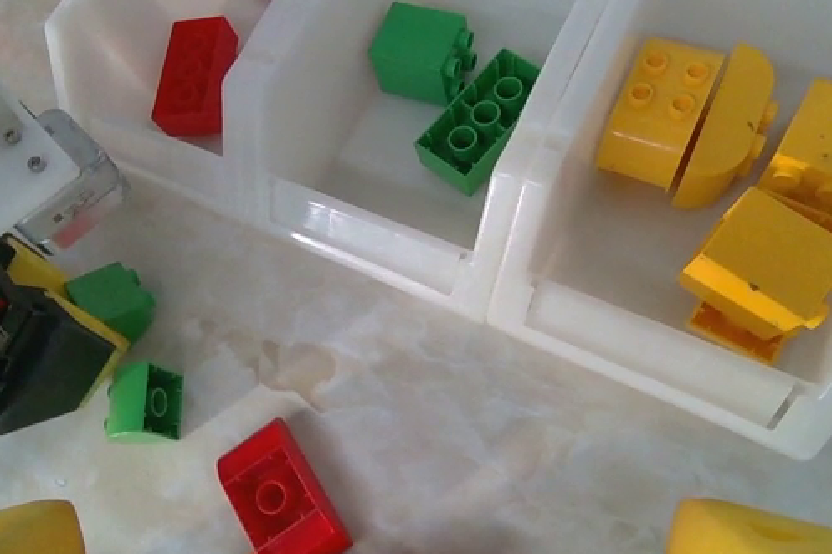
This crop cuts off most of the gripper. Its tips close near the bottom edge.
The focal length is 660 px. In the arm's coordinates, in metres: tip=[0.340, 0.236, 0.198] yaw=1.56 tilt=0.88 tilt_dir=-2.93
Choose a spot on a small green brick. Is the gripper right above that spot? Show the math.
Small green brick: at (109, 293)
Where the gripper would land: (495, 548)
Offset right in the image ≈ -0.174 m
Offset up in the image ≈ 0.117 m
Image right, in the arm's axes = (cos(yaw), sin(yaw)) = (cos(1.56), sin(1.56)) = (0.011, 1.000)
Image up, in the arm's axes = (-sin(yaw), cos(yaw)) = (-1.000, 0.011)
Move = offset right × image right + offset up × image up = -0.174 × (0.011, 1.000) + 0.117 × (-1.000, 0.011) = (-0.119, -0.173) m
Target = tip + move = (0.340, 0.236) + (-0.119, -0.173) = (0.221, 0.063) m
Distance to move = √((-0.119)² + (-0.173)²) = 0.210 m
Lined up (within 0.02 m)? 0.210 ≥ 0.02, so no
